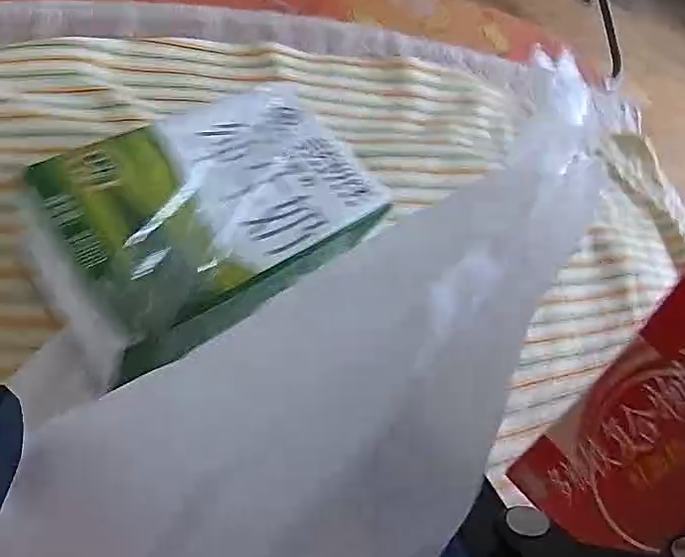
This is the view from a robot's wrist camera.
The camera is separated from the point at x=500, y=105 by 13.7 in.
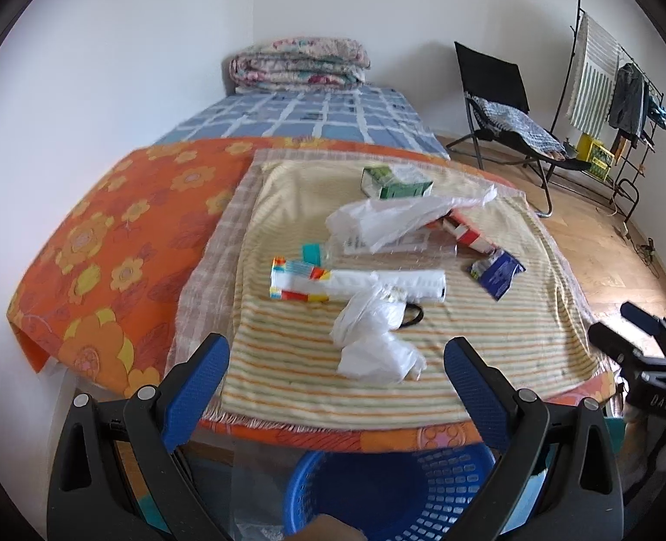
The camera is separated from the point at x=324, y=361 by 9.8 in.
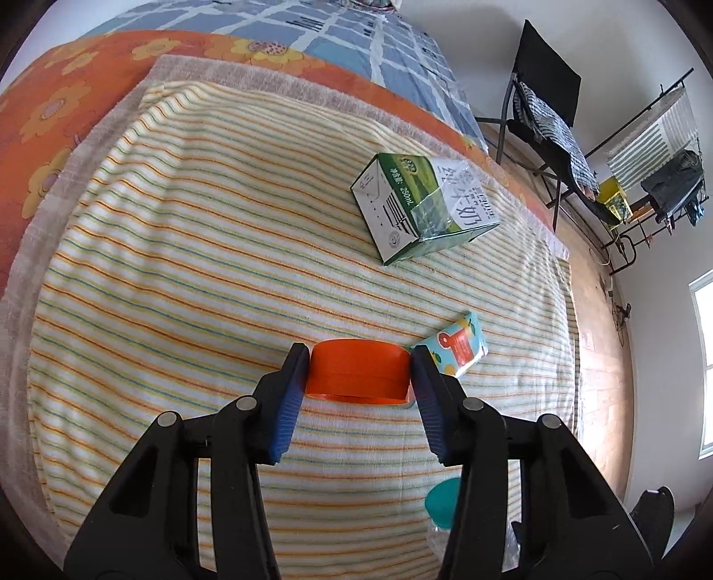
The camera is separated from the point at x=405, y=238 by 6.1 in.
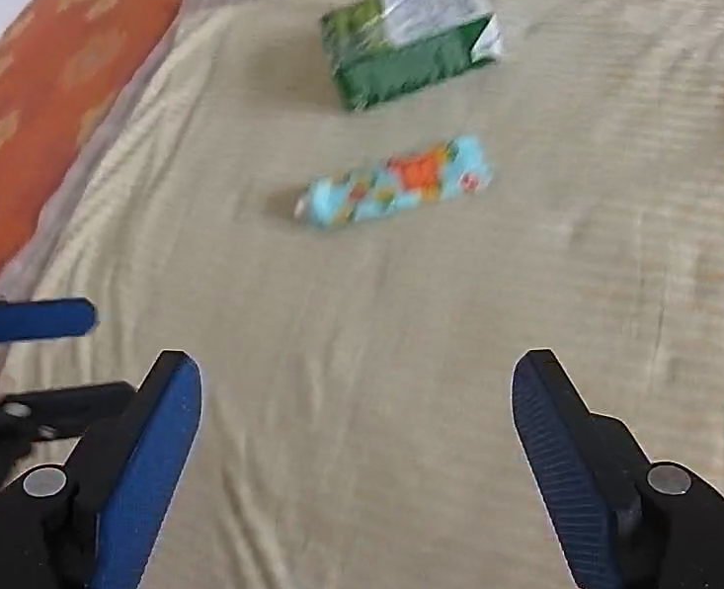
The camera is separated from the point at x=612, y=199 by 11.5 in.
